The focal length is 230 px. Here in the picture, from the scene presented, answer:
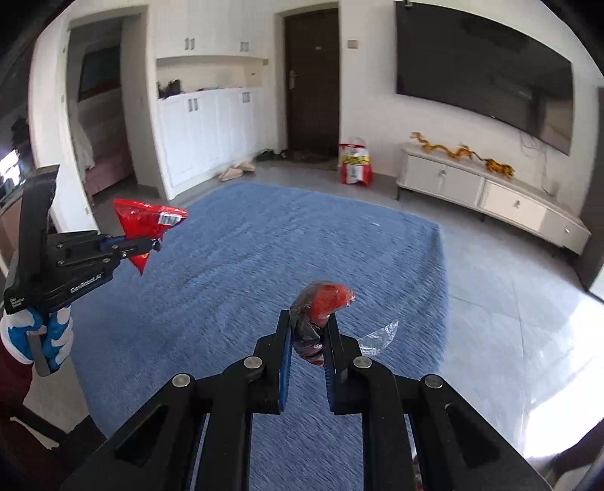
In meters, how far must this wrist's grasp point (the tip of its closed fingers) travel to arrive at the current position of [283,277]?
0.219

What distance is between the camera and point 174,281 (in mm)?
341

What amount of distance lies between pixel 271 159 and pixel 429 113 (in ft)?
6.131

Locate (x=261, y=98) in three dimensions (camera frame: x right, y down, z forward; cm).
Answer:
(-55.1, -193.4, 230.8)

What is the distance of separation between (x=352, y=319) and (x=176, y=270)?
0.303 m

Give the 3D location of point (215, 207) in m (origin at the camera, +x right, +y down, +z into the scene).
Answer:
(-0.228, -0.124, 0.542)

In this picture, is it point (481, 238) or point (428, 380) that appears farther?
point (481, 238)

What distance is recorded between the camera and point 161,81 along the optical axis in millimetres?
1325

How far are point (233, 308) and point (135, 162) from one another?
274.8 cm

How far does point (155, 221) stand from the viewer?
0.699 ft

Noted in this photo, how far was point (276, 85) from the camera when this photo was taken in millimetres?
2267

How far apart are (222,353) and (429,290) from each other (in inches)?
11.48

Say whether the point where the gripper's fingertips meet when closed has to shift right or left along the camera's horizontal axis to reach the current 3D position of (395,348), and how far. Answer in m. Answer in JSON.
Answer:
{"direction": "right", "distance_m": 0.101}

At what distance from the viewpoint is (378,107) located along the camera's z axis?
60.52 inches

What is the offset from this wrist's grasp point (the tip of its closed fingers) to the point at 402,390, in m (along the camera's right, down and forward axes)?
(0.033, 0.011, -0.061)

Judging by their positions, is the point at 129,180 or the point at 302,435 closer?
the point at 302,435

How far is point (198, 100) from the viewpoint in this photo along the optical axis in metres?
1.661

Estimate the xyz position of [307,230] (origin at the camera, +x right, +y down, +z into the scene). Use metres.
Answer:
(0.002, -0.053, 0.443)

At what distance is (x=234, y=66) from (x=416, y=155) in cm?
232.0

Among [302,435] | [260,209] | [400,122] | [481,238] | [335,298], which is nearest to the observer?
[335,298]

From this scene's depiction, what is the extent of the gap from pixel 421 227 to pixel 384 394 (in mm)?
443

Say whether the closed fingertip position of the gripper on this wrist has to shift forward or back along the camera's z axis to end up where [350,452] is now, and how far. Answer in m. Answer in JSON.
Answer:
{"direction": "forward", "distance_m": 0.024}

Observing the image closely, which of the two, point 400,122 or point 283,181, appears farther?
point 283,181

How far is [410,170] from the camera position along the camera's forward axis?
4.811 feet

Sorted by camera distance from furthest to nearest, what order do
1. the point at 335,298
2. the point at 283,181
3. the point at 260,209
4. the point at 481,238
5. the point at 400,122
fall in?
the point at 283,181, the point at 400,122, the point at 481,238, the point at 260,209, the point at 335,298

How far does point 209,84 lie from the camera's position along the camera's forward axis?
185.2 centimetres

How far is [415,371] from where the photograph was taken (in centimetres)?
21.5
